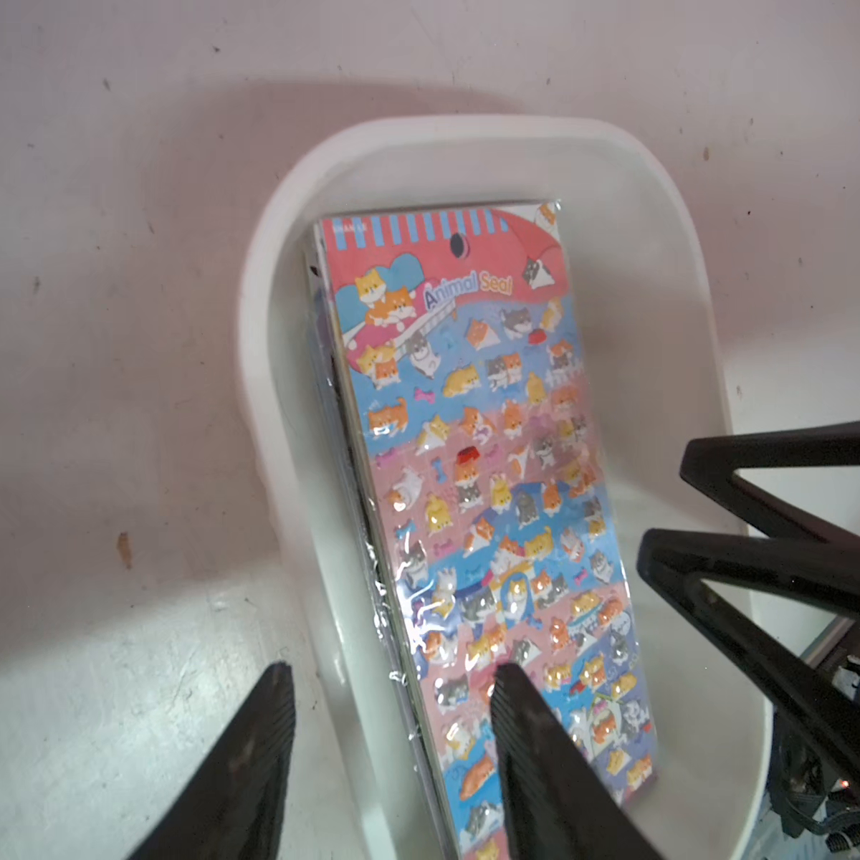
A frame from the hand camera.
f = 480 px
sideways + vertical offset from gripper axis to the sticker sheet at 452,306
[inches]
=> 0.8 in right and 2.0 in up
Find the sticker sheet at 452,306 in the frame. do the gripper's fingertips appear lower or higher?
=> lower
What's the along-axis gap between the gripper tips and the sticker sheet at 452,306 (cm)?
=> 9.0 cm
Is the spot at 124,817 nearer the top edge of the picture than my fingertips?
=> no
